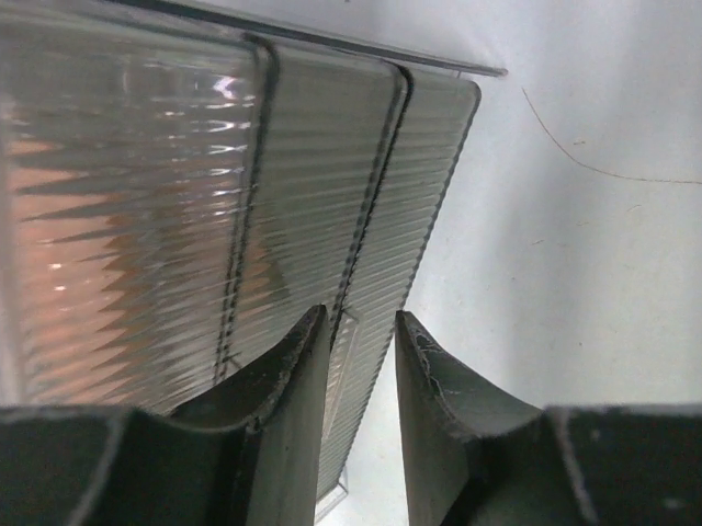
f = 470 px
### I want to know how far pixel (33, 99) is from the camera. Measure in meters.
About 0.080 meters

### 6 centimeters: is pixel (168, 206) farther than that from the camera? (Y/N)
Y

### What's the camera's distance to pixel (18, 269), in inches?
About 3.7 inches

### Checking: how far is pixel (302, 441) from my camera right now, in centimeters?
About 9.4 centimeters

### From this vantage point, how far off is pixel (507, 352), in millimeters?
About 199 millimeters

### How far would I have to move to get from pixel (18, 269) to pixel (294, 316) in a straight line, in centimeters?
About 8.6 centimeters

